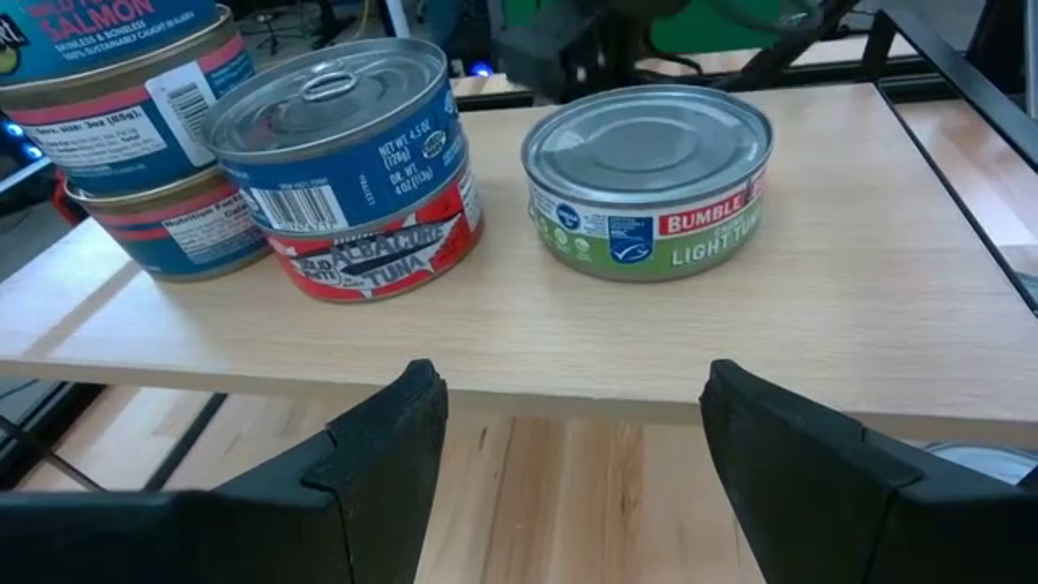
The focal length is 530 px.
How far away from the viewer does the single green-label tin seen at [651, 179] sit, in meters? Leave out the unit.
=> 0.165
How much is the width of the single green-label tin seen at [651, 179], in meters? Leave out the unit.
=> 0.074
